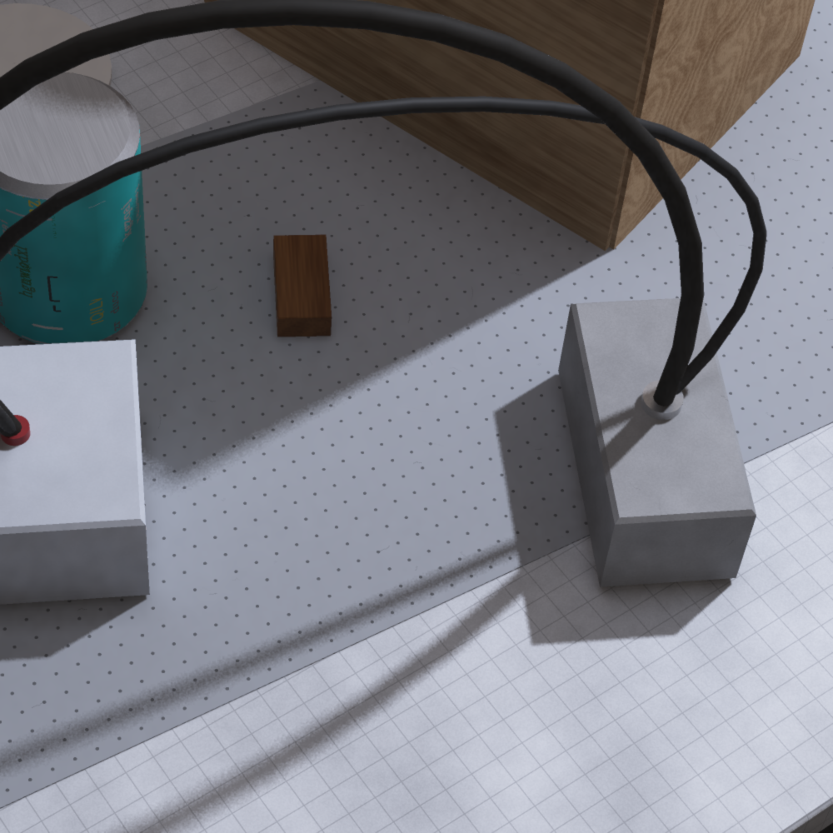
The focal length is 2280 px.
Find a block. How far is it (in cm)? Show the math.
Pixel: (301, 286)
Opposite edges: (275, 286), (329, 284)
Span in the image = sqrt((329 - 275)^2 + (286 - 284)^2) = 54 px
Real span: about 2.5 cm
Distance = focal length * real span / span in the image = 2280 * 2.5 / 54 = 105.6 cm
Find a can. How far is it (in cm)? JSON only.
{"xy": [88, 238], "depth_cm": 98.2}
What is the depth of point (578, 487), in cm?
101.5
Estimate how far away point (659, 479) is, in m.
0.955
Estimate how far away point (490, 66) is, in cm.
106.3
